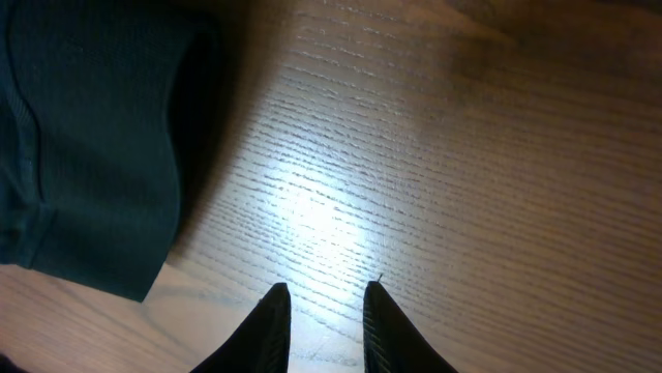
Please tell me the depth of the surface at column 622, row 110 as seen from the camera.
The surface at column 622, row 110 has a depth from the camera of 126 mm.

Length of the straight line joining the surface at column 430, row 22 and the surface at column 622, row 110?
Taking depth into account, the surface at column 430, row 22 and the surface at column 622, row 110 are 80 mm apart.

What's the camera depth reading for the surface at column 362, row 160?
The surface at column 362, row 160 has a depth from the camera of 159 mm.

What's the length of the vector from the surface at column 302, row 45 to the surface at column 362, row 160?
Measured point to point, the surface at column 302, row 45 and the surface at column 362, row 160 are 58 mm apart.

